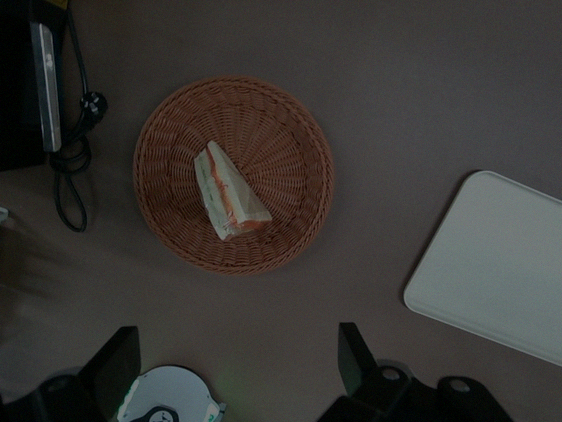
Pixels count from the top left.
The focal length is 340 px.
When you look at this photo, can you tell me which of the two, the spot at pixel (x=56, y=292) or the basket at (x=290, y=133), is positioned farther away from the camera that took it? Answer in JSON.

{"answer": "spot at pixel (x=56, y=292)"}

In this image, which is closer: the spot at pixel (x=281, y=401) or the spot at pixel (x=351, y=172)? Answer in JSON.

{"answer": "spot at pixel (x=351, y=172)"}

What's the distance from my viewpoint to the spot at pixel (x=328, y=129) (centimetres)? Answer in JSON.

{"answer_cm": 52.5}

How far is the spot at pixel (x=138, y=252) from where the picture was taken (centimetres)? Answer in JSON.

{"answer_cm": 59.1}

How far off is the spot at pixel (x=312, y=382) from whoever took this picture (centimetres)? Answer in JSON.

{"answer_cm": 65.4}

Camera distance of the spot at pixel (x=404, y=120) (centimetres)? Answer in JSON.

{"answer_cm": 51.8}

